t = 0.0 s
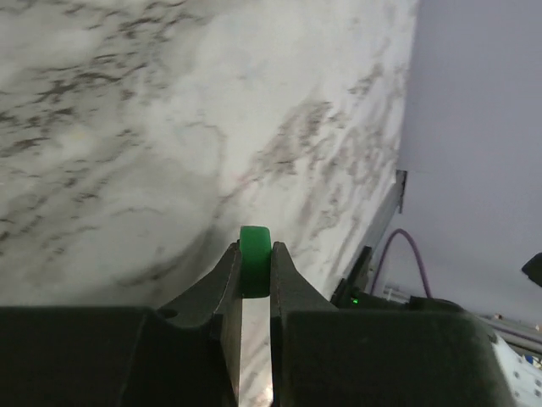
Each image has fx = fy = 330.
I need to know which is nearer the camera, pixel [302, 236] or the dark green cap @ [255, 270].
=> The dark green cap @ [255, 270].
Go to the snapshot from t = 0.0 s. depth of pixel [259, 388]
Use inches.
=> 9.4 inches.
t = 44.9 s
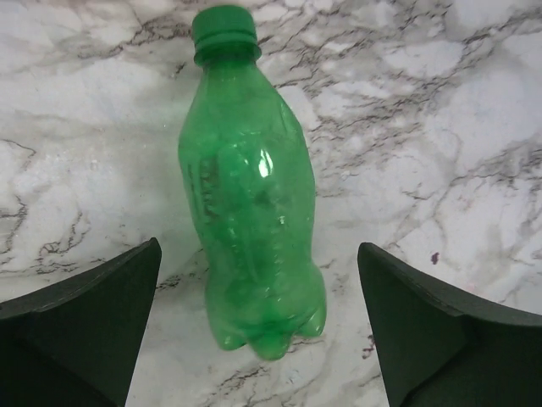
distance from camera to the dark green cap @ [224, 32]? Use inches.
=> 5.8 inches.
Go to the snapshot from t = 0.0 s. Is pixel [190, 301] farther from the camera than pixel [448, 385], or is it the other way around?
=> Pixel [190, 301].
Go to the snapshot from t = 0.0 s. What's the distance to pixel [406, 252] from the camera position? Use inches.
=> 26.4 inches.
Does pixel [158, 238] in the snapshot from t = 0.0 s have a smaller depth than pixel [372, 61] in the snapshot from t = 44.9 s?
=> Yes.
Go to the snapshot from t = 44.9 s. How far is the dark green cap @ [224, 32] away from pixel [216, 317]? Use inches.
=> 5.3 inches.
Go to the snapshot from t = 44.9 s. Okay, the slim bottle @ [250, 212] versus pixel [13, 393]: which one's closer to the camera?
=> Pixel [13, 393].
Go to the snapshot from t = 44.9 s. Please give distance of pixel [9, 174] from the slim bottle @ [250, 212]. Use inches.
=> 4.6 inches.
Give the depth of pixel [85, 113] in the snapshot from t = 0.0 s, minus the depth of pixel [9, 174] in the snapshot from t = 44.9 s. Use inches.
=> -2.7 inches.
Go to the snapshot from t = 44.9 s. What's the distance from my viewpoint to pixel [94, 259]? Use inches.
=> 6.8 inches.
